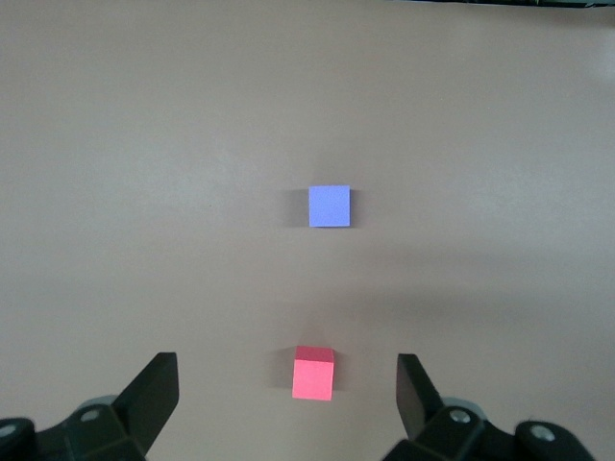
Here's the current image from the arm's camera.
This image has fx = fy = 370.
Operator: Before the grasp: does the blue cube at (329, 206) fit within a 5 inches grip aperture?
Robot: yes
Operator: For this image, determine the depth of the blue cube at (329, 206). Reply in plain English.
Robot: The range from the camera to the blue cube at (329, 206) is 21.9 inches.
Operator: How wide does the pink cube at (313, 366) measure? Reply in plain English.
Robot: The breadth of the pink cube at (313, 366) is about 2.3 inches.
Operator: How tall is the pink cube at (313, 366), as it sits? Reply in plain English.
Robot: The pink cube at (313, 366) rises 2.4 inches from the table.
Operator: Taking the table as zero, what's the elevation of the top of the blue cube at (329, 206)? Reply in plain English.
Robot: Measured up from the table, the highest point of the blue cube at (329, 206) is at 2.4 inches.
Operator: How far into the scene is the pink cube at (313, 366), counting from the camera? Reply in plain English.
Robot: The estimated depth of the pink cube at (313, 366) from the camera is 22.5 inches.
